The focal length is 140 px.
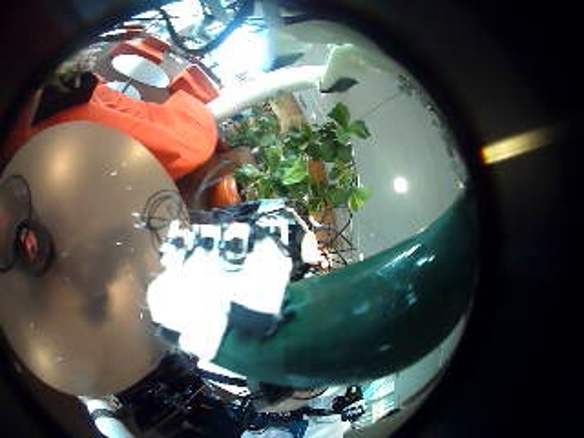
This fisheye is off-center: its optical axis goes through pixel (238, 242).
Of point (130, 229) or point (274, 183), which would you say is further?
point (274, 183)

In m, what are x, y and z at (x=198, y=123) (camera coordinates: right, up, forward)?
(-0.546, 1.676, 1.470)

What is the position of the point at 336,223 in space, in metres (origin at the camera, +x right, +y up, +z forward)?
(4.039, 0.788, 4.759)

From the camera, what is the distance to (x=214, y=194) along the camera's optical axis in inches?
74.44

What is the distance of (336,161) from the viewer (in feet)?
3.72

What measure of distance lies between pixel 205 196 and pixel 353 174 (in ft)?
6.72

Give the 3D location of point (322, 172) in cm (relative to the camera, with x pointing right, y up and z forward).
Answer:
(315.4, 262.6, 421.1)

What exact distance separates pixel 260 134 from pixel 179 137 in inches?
51.55

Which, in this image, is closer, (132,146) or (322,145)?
(132,146)

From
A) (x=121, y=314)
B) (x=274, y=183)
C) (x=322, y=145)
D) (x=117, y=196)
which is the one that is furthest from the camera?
(x=322, y=145)

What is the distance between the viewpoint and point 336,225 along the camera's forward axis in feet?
15.58

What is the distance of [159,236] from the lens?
0.47 m

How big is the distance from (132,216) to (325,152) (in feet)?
5.65

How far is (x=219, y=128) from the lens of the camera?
9.851ft

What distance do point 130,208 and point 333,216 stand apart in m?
6.49

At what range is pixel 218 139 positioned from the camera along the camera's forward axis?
2.38 m

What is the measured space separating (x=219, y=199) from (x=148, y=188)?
145.6cm

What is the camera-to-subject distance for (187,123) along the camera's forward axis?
1.26 m

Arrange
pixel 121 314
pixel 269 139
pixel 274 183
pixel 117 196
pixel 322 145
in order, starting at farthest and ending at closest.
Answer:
pixel 269 139 > pixel 322 145 > pixel 274 183 > pixel 117 196 > pixel 121 314

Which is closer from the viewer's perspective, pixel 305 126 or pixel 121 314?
pixel 121 314

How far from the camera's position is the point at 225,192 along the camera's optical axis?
1.80 metres

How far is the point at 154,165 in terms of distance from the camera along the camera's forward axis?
48.3cm

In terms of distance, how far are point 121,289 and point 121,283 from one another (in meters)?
0.02
